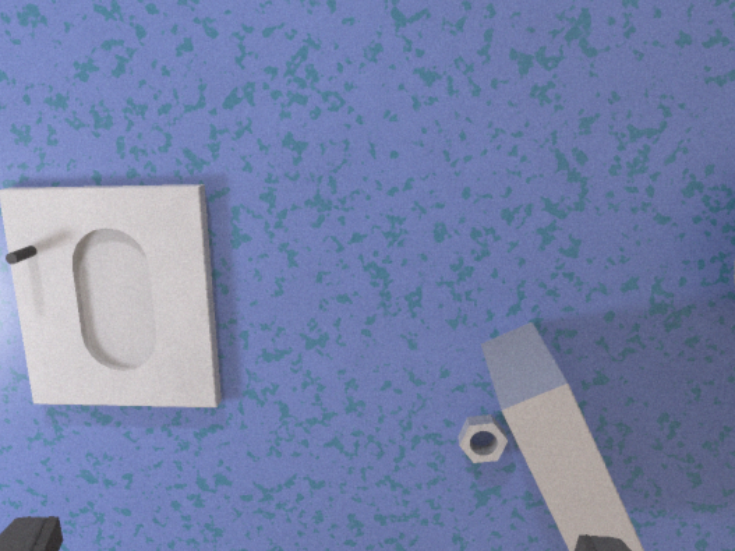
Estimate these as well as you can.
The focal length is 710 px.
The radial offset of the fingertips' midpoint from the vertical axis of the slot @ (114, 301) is 11.7 cm.
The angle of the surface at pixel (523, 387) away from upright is 0°.
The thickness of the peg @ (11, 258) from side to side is 0.5 cm.
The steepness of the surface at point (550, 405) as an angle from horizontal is 0°.
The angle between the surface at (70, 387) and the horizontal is 0°.
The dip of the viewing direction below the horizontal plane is 77°.
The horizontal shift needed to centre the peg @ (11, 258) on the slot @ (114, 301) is 4.4 cm.
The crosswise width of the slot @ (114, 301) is 3.7 cm.
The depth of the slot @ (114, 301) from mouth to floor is 0.5 cm.
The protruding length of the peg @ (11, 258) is 1.8 cm.
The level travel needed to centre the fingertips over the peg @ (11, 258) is 15.6 cm.
